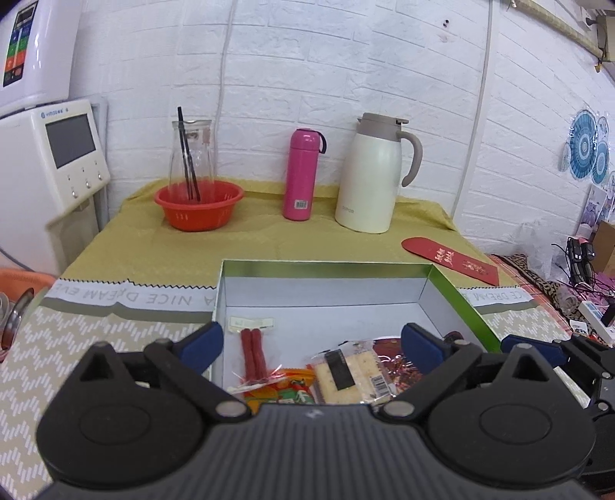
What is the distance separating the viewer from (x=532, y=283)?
26.54 inches

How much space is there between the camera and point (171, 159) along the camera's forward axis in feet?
1.49

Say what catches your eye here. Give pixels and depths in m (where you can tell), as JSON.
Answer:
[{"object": "glass carafe", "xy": [191, 154]}, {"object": "chevron-patterned mat", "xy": [77, 346]}, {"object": "green-rimmed box", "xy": [457, 296], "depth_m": 0.317}]

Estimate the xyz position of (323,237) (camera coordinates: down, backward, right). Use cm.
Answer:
(-3.6, -56.5, 1.3)

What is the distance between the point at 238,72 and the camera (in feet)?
1.67

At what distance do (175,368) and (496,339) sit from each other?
0.959 ft

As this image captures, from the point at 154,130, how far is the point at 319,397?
630mm

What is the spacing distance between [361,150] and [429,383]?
55.4cm

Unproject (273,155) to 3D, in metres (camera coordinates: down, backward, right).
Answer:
(-0.228, -0.619, -0.099)

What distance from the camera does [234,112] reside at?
55.5 centimetres

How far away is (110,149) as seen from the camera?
0.52m

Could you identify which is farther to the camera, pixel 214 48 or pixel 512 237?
pixel 512 237

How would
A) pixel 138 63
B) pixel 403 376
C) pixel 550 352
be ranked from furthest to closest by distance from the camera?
pixel 138 63, pixel 403 376, pixel 550 352

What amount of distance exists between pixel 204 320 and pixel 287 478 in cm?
30.2

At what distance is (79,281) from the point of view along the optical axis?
12.41 inches

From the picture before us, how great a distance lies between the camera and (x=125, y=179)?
56.7 centimetres

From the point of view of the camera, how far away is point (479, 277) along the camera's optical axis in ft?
1.64

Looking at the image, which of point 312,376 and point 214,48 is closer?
point 312,376
